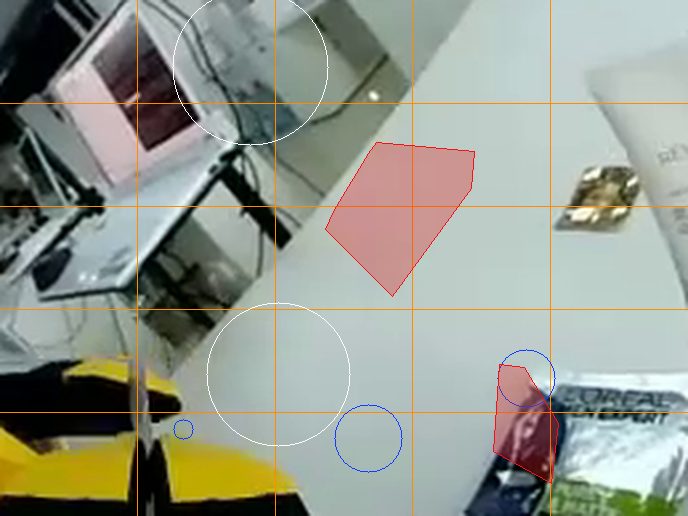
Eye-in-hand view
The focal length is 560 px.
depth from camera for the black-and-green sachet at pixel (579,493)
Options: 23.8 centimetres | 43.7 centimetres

23.8 centimetres

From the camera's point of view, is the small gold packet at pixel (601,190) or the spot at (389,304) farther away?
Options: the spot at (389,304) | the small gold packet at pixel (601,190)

the spot at (389,304)

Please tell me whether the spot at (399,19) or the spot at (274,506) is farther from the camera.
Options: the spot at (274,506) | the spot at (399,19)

the spot at (399,19)

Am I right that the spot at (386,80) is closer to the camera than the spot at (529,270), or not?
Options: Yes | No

No

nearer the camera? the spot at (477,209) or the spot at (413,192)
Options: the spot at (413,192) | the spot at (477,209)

the spot at (477,209)

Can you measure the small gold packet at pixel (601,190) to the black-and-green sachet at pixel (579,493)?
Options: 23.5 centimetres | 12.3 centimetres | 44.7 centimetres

23.5 centimetres

